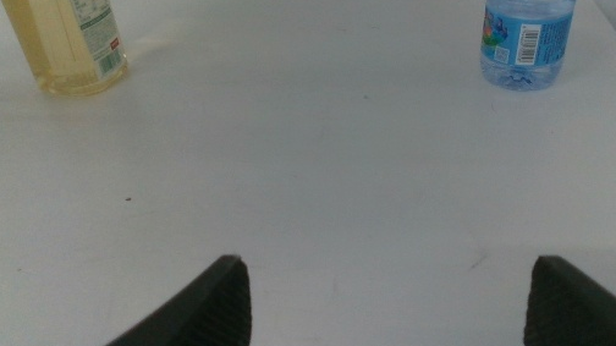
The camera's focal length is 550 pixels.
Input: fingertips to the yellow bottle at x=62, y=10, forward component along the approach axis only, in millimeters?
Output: 311
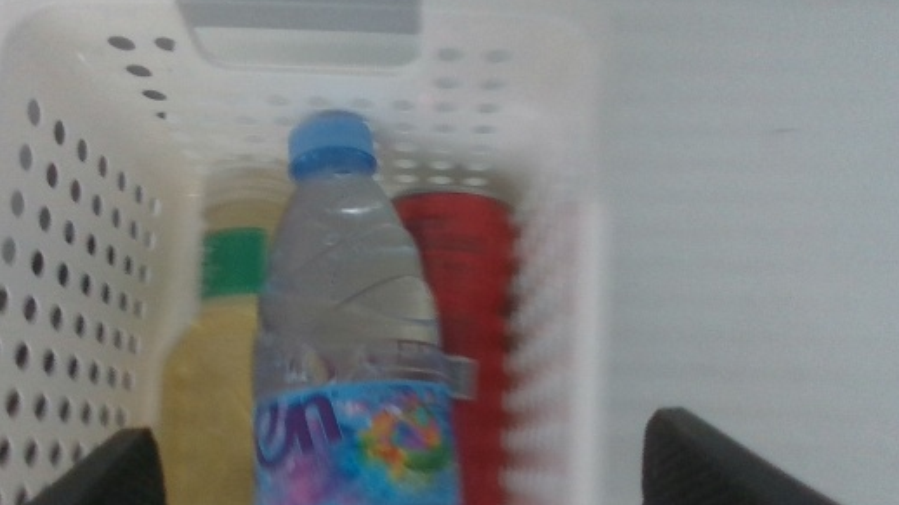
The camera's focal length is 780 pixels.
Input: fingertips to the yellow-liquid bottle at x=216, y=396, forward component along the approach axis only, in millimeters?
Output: 163
